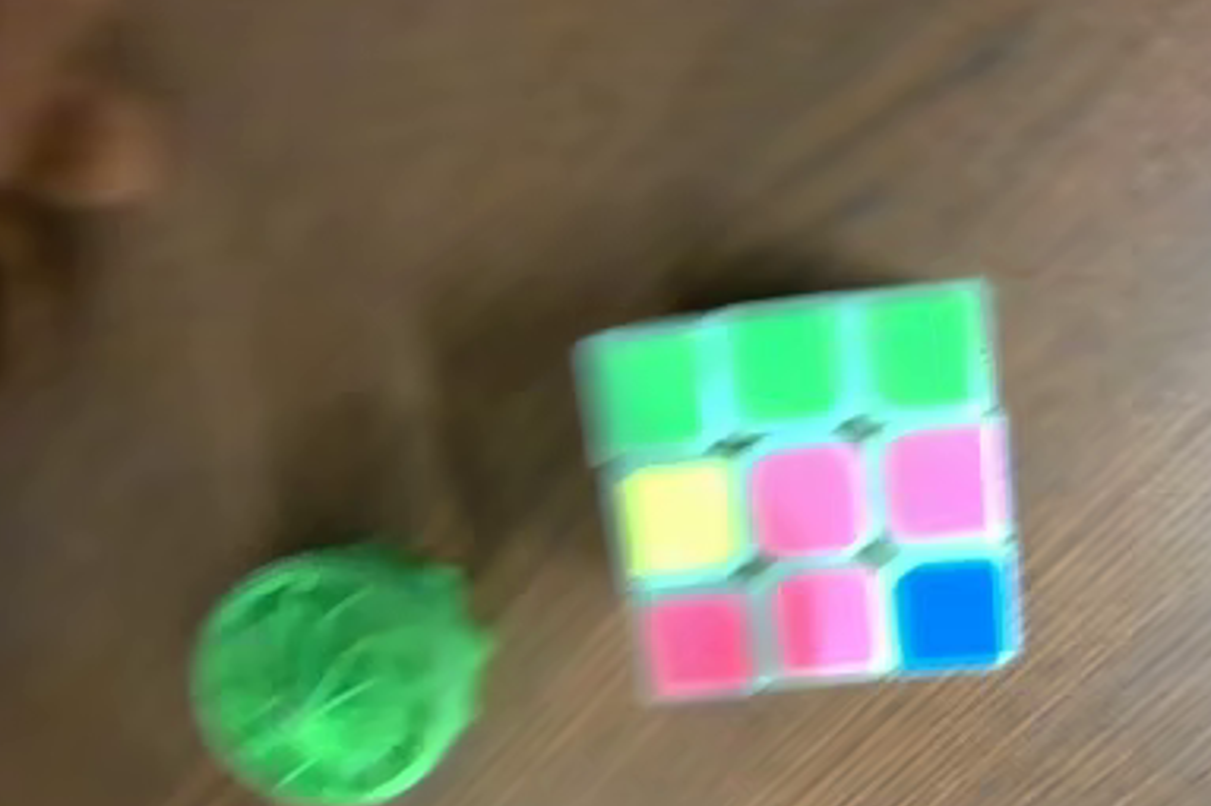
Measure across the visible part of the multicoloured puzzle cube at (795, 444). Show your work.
True size ≈ 5.6 cm
Endpoints: (780, 302), (821, 680)
Size in pixels = sqrt((821 - 780)^2 + (680 - 302)^2) = 380 px
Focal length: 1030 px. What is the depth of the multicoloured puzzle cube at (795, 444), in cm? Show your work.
Distance = focal length * true size / size in pixels = 1030 * 5.6 / 380 = 15.2 cm
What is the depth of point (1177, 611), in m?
0.204
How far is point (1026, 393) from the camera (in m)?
0.198
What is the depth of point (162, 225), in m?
0.209
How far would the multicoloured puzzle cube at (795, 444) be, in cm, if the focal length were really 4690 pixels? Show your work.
Distance = focal length * true size / size in pixels = 4690 * 5.6 / 380 = 69.1 cm
